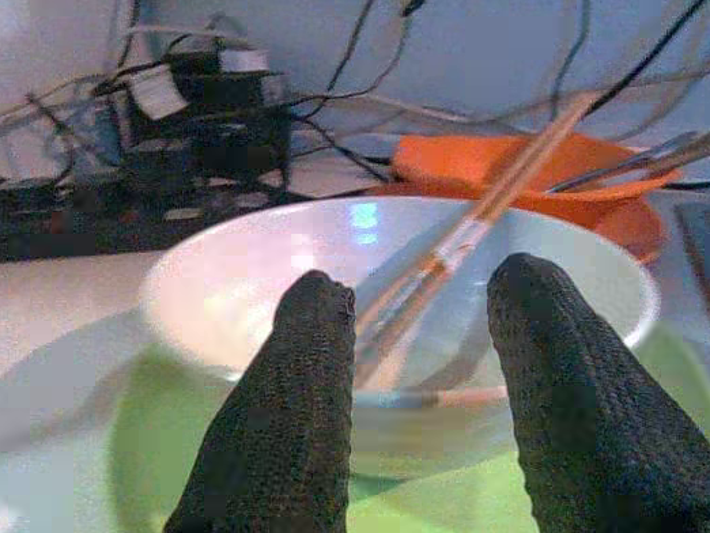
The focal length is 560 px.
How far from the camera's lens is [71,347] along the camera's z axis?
283 millimetres

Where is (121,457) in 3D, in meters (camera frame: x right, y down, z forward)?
(-0.078, 0.065, 0.188)

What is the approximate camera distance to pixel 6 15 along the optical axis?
1.768 ft

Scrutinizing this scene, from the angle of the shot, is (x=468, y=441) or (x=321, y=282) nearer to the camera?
(x=321, y=282)

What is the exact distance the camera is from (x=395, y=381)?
8.08 inches

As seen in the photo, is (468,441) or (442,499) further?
(442,499)

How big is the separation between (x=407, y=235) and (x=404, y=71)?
0.365 meters

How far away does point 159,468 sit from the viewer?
0.182m

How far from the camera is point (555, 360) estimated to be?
7.1 cm

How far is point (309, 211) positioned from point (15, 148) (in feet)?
1.517

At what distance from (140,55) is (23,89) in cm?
13.5

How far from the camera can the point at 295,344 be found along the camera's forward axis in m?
0.079

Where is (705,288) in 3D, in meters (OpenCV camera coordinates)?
(0.210, 0.014, 0.314)

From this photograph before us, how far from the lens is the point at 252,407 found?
0.068m

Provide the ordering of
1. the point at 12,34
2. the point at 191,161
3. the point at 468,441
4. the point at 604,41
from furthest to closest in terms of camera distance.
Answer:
1. the point at 12,34
2. the point at 604,41
3. the point at 191,161
4. the point at 468,441

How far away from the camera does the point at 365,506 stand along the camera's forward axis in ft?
0.557

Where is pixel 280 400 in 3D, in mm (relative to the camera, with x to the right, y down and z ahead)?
(-9, 17, 68)

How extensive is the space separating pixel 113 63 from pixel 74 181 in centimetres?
28.6

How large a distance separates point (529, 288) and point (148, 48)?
675 millimetres

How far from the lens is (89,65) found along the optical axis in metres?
0.616

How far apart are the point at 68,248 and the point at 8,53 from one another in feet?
0.931

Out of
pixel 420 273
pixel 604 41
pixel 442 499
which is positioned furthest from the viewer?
pixel 604 41

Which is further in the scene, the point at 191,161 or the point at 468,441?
the point at 191,161
